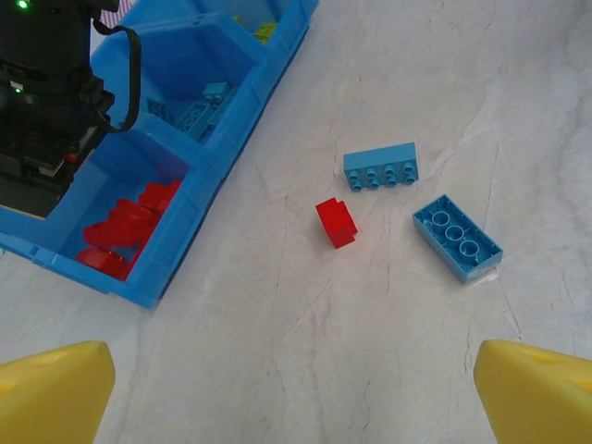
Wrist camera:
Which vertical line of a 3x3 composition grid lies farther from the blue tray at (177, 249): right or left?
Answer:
right
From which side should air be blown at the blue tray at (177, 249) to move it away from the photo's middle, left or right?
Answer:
right
